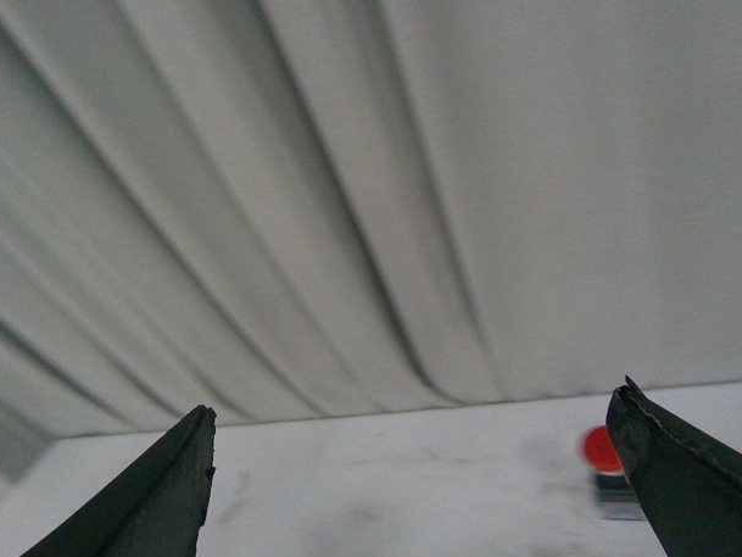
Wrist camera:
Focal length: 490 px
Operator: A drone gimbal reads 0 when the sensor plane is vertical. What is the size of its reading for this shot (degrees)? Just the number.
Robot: 29
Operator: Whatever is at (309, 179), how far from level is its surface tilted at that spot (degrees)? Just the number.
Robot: 88
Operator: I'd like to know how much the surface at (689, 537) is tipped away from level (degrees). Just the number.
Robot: 67
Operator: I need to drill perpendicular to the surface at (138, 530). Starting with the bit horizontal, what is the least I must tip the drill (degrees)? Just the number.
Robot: 22
